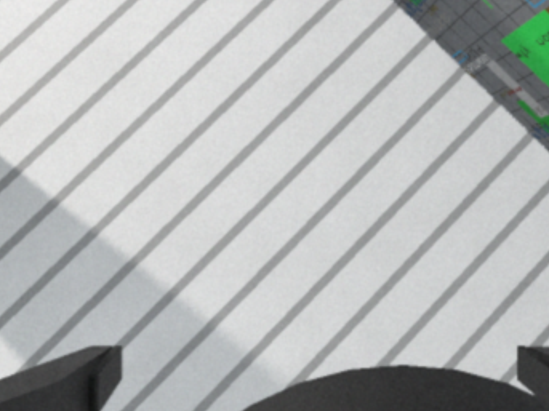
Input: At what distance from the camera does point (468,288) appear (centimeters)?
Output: 38.5cm
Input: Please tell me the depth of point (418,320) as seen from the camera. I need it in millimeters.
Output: 382mm
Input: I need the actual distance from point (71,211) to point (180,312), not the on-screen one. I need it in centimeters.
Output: 9.6cm
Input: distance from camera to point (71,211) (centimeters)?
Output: 37.0cm
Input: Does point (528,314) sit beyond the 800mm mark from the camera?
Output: No
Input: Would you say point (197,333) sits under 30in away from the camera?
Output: Yes
